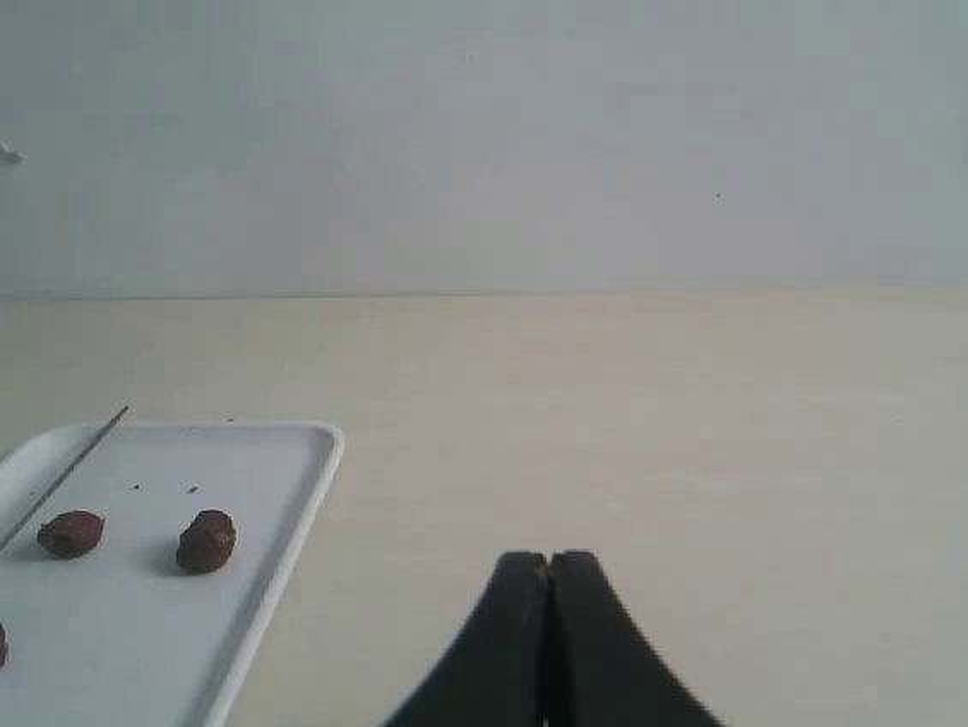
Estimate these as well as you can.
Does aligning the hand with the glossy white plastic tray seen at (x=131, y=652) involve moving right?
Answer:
nope
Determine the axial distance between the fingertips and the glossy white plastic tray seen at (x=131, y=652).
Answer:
0.207 m
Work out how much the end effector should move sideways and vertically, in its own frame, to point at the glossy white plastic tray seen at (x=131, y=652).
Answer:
0.178 m to the left; 0.170 m down
